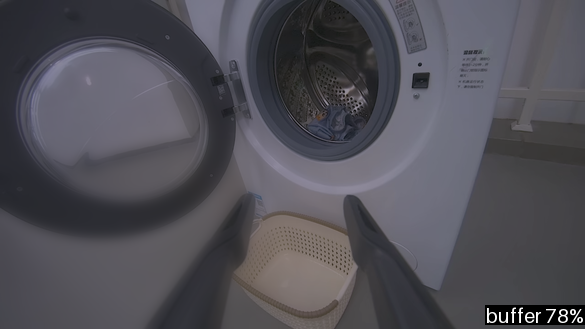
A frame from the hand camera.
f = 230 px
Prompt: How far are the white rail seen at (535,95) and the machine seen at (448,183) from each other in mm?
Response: 803

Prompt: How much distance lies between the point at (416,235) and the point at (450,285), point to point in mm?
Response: 185

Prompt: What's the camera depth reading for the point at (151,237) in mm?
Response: 808

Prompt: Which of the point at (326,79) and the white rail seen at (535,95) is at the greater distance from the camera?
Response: white rail seen at (535,95)

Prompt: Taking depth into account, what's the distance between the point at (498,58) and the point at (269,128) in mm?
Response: 424

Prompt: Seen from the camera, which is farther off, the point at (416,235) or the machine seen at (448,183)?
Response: point at (416,235)

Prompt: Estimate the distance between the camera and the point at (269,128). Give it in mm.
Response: 549

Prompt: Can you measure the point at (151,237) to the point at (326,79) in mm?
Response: 818

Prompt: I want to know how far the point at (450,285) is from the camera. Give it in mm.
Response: 480

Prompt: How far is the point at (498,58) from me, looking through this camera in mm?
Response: 241

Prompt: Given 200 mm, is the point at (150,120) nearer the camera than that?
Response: no

